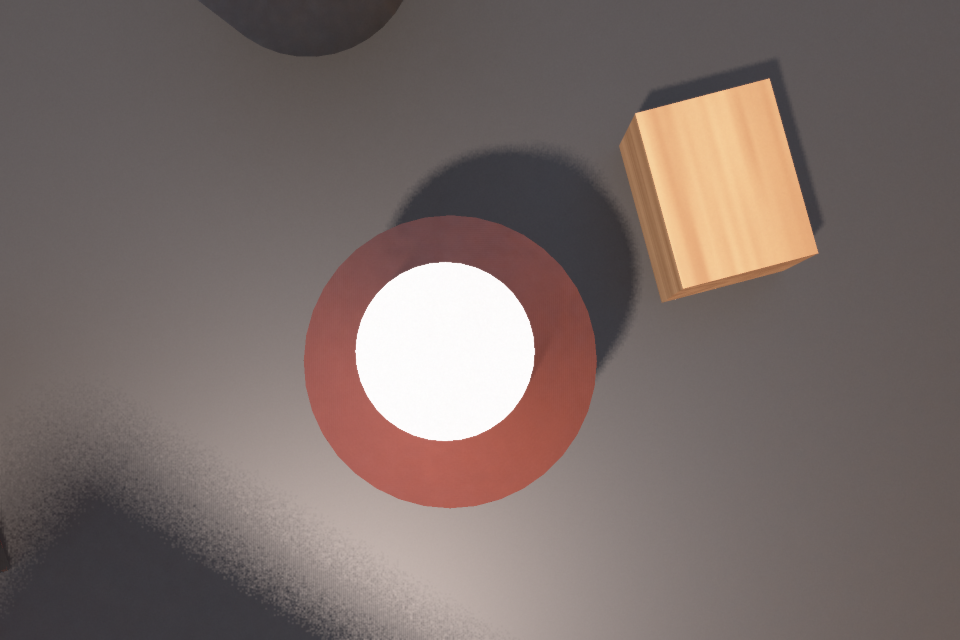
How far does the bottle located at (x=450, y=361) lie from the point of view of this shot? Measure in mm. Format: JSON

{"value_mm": 253}

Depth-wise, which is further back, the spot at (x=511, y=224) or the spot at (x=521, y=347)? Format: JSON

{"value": "spot at (x=511, y=224)"}

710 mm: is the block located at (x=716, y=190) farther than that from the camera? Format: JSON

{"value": false}

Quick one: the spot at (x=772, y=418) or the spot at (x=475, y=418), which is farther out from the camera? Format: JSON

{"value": "spot at (x=772, y=418)"}

